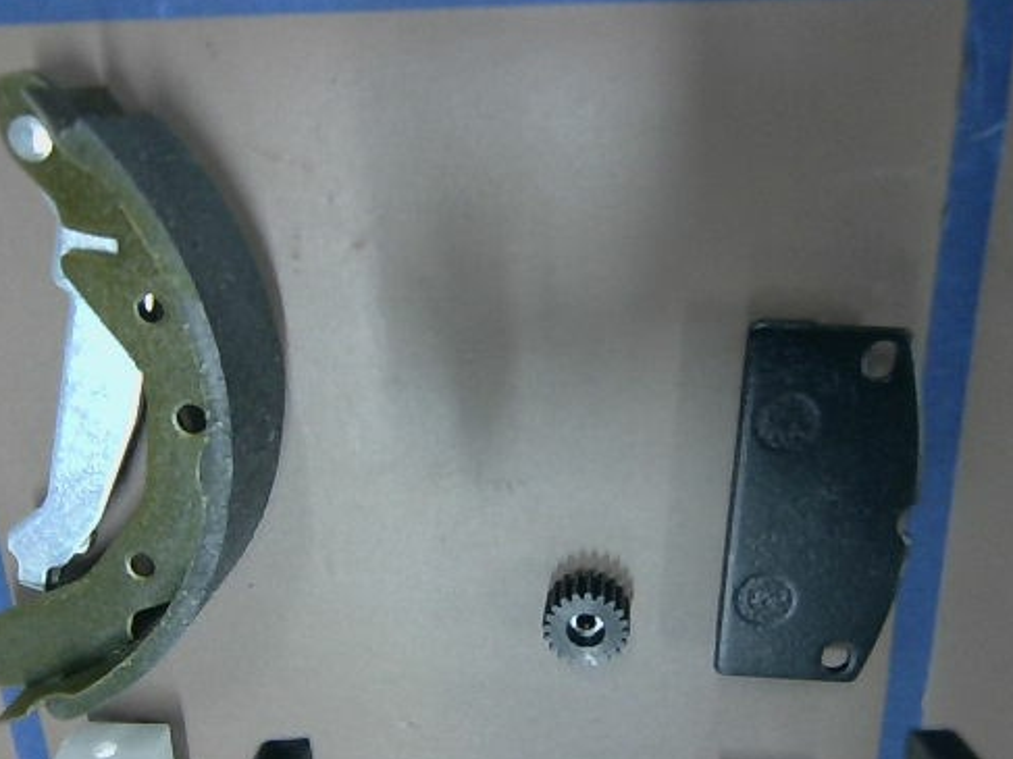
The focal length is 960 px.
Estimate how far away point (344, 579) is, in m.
0.249
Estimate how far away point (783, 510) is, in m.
0.222
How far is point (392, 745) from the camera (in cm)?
26.6
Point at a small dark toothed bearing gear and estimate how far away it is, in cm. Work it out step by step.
Position in the image: (585, 624)
Edges: (586, 568), (586, 664)
Size in the image = 664 - 568 = 96 px
True size ≈ 2.3 cm
Distance = focal length · true size / size in the image = 960 · 2.3 / 96 = 23.0 cm
